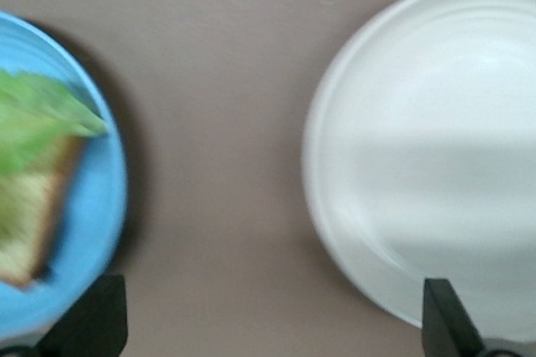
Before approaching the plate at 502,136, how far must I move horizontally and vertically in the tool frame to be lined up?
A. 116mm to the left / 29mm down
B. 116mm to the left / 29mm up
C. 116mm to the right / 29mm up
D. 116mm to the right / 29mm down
C
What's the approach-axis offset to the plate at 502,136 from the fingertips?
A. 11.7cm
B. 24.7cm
A
